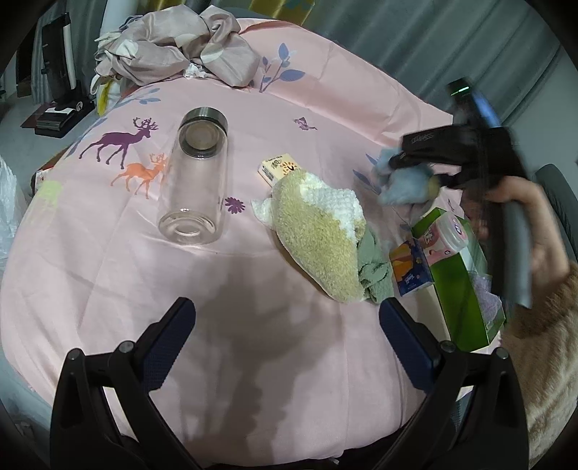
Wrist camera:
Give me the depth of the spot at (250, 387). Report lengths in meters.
0.153 metres.
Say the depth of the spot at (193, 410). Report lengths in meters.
0.122 metres.
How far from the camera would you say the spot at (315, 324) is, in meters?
0.211 metres.
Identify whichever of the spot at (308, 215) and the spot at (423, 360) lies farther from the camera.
The spot at (308, 215).
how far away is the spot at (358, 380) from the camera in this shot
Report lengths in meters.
0.192 metres.
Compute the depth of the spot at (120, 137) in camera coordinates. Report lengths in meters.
0.215 metres.
